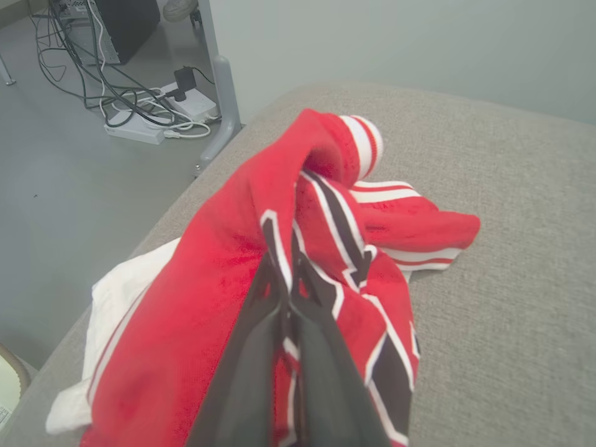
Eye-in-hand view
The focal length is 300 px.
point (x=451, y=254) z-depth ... 170 mm
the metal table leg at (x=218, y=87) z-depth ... 736 mm
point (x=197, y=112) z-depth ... 969 mm
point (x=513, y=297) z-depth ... 165 mm
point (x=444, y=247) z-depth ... 165 mm
